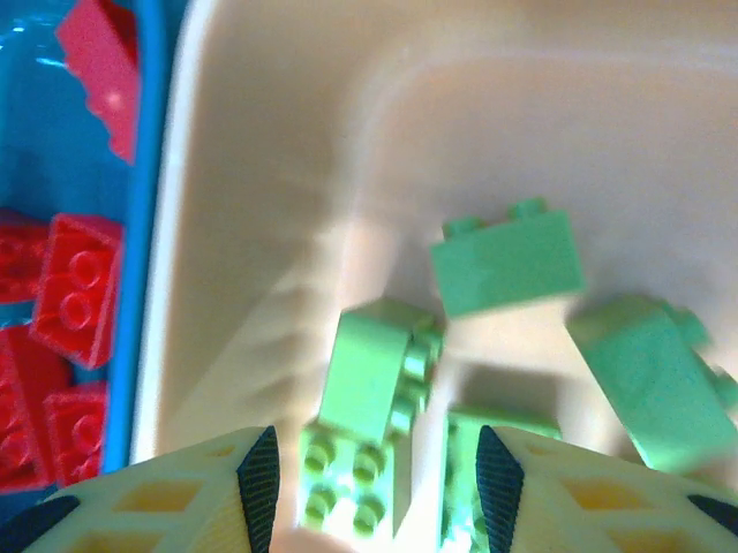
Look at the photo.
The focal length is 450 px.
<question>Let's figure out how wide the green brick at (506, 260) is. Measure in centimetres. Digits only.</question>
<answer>1.9</answer>
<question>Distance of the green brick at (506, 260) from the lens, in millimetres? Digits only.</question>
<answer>104</answer>
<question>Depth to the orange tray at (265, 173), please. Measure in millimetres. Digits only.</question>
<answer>109</answer>
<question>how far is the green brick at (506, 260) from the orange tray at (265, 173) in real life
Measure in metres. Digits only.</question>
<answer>0.061</answer>
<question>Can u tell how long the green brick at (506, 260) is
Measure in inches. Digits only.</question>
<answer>1.3</answer>
